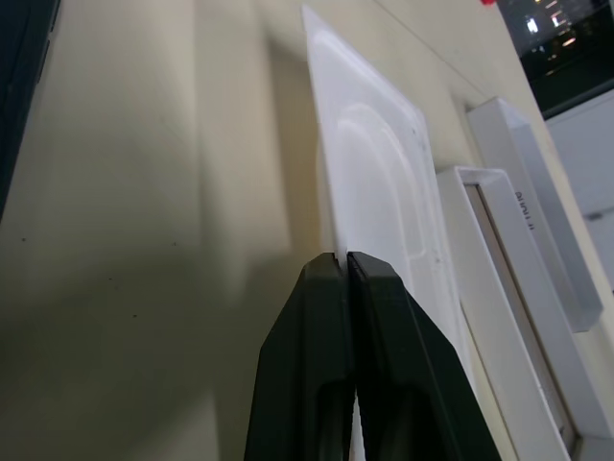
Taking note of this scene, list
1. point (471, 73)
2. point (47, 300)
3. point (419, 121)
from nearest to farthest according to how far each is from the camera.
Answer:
point (47, 300) → point (419, 121) → point (471, 73)

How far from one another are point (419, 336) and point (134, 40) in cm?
11.5

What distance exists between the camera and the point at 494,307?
21.0 centimetres

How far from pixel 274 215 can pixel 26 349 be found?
7.8 centimetres

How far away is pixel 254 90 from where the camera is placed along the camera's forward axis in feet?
0.477

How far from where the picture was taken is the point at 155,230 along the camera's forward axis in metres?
0.098

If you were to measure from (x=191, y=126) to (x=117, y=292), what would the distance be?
0.188 feet

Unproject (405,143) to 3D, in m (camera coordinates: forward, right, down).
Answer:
(0.184, 0.048, -0.045)

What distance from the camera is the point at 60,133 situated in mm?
89

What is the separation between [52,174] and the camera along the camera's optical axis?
0.085m

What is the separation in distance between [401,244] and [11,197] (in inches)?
5.28

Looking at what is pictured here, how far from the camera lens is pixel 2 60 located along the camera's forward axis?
0.076 metres

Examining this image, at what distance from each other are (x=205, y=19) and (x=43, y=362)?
124 mm

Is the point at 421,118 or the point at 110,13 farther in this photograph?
the point at 421,118

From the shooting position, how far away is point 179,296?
0.317 feet

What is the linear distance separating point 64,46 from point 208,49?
5.1 centimetres

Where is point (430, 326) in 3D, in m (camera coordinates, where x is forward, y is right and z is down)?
(0.068, 0.022, 0.016)

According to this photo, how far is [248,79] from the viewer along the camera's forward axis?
0.145m

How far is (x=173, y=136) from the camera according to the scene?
111 mm

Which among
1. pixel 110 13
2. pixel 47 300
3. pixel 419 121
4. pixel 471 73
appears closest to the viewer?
pixel 47 300

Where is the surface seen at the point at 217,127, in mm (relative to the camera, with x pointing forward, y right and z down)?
(125, -30, -36)

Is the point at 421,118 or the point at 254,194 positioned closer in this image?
the point at 254,194

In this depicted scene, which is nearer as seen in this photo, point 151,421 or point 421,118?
point 151,421
